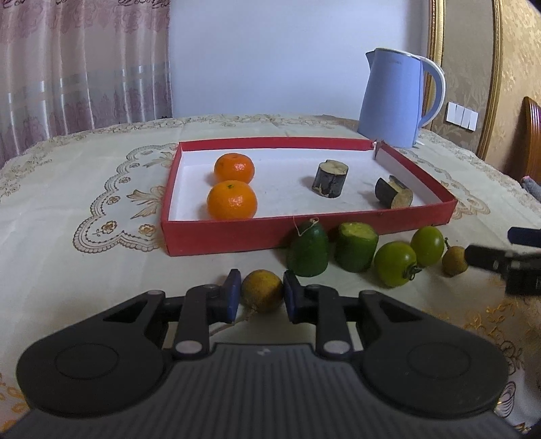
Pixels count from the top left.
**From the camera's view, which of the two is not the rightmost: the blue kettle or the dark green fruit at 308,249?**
The dark green fruit.

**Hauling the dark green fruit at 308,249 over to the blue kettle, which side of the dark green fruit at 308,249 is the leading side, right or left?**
Right.

